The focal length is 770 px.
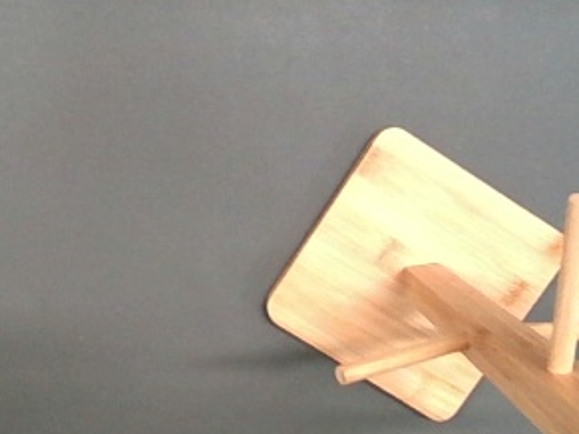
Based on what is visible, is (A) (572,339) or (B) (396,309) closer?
(A) (572,339)

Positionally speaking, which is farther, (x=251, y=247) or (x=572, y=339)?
(x=251, y=247)

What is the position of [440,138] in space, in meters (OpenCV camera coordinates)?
(0.103, -0.055, 0.565)

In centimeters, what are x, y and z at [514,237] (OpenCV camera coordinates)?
(15.4, 1.5, 56.9)

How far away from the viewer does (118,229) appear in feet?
1.775

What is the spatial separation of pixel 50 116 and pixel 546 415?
36.3 centimetres

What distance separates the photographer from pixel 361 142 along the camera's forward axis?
55.7cm

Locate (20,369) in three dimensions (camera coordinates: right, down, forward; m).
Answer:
(-0.198, 0.113, 0.544)

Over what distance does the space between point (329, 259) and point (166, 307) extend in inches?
4.78

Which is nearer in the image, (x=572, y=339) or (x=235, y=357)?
(x=572, y=339)

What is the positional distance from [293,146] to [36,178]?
7.21 inches

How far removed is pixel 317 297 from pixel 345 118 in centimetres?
12.8

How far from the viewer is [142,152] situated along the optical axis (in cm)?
53.7

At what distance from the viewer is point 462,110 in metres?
0.564

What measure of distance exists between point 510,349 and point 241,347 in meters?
0.227

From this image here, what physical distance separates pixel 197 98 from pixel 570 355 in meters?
0.299

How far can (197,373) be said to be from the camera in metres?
0.562

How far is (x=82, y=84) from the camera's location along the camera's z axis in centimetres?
52.5

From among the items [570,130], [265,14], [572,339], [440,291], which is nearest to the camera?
[572,339]

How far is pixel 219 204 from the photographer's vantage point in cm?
54.9

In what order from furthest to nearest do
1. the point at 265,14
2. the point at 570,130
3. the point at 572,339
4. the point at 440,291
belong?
the point at 570,130
the point at 265,14
the point at 440,291
the point at 572,339

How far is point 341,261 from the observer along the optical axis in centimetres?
55.6

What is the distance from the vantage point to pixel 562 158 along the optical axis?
0.578m
